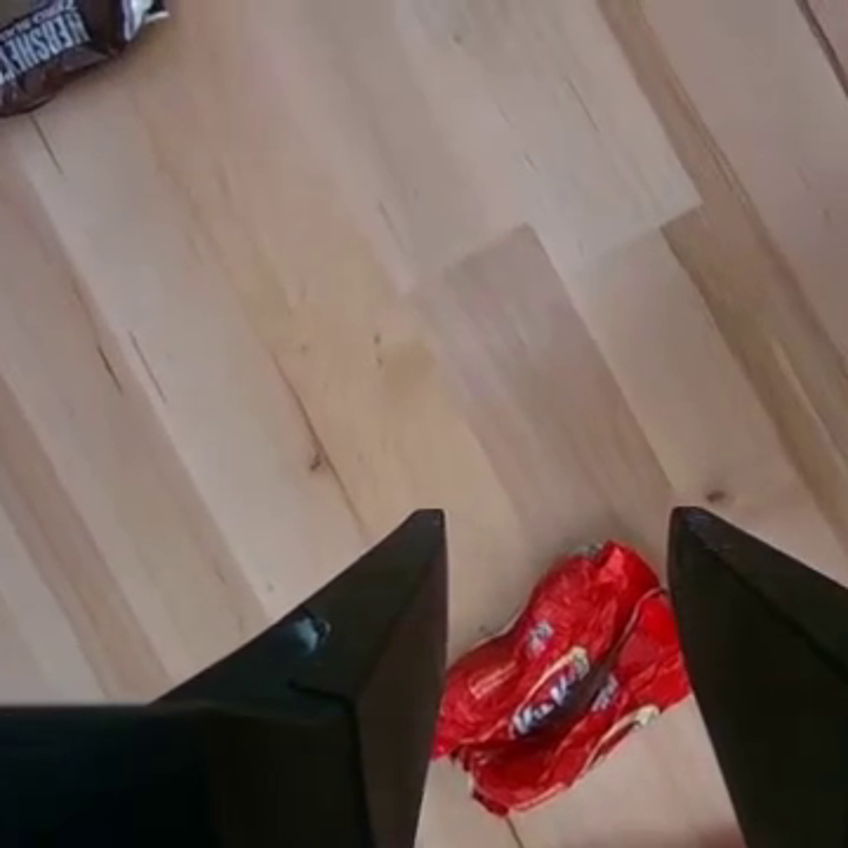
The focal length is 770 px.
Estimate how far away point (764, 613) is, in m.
0.077
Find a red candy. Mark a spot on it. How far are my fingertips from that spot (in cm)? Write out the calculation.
Where the fingertips would meet: at (579, 551), depth ≈ 10.9 cm
Red candy: at (559, 679), depth ≈ 21.3 cm
Forward = object depth - fingertip depth = 21.3 - 10.9 = 10.4 cm
Right of the fingertips ≈ 0.5 cm
Down from the fingertips ≈ 5.3 cm
Total distance = sqrt(forward^2 + right^2 + down^2) = sqrt(10.4^2 + 0.5^2 + 5.3^2) = 11.7 cm
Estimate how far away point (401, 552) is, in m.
0.089
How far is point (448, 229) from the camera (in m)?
0.220
